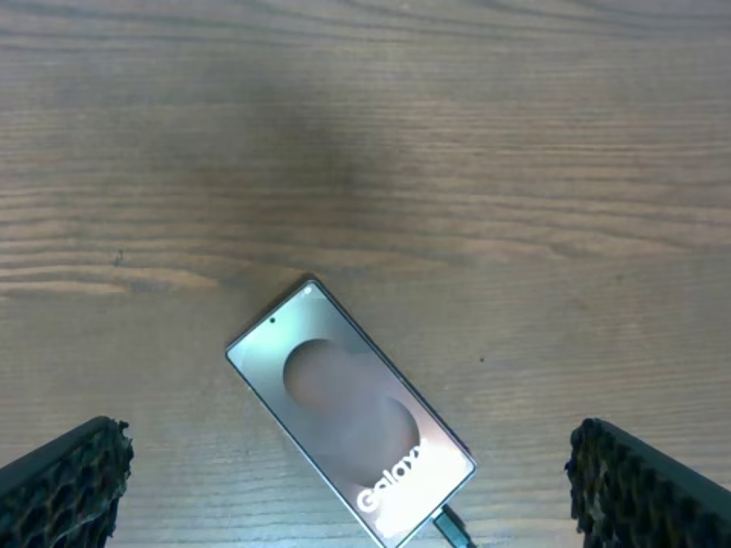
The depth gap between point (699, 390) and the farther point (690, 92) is 6.6 cm.
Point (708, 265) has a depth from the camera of 37.5 cm.
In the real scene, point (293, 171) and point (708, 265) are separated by 31.9 cm, point to point.
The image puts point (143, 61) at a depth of 37.2 cm.
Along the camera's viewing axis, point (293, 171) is 36.1 cm out.
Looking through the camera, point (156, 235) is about 33.9 cm away.
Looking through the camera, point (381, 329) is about 33.8 cm away.
